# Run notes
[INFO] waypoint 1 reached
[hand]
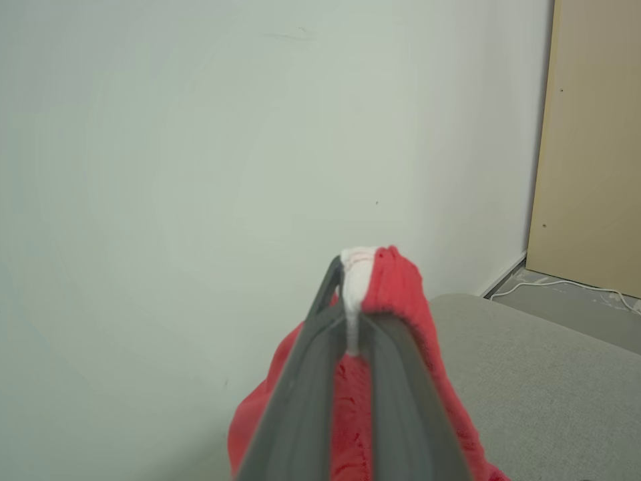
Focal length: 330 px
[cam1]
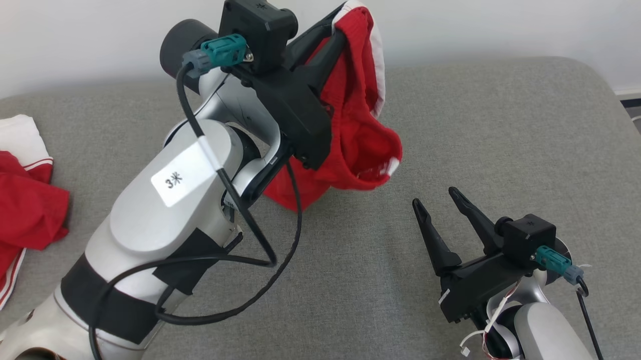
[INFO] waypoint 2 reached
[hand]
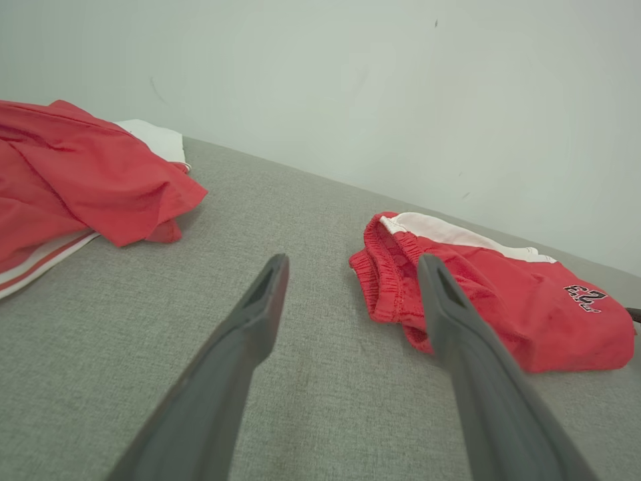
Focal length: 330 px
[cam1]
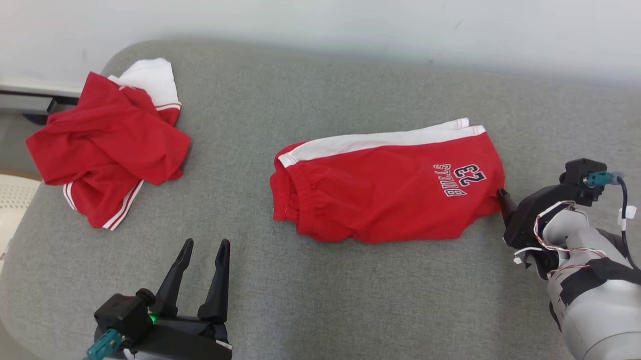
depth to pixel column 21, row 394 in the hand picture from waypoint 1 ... 37cm.
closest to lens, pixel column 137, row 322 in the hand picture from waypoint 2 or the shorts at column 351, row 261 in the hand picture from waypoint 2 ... Pixel column 137, row 322 in the hand picture from waypoint 2.
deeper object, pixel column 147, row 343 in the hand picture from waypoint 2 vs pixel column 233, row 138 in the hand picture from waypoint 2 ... Pixel column 233, row 138 in the hand picture from waypoint 2.
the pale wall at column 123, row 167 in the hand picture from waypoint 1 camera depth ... 38cm.
